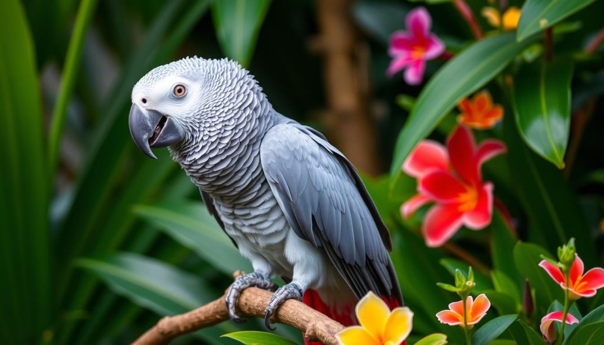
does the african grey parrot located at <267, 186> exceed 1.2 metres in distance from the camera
no
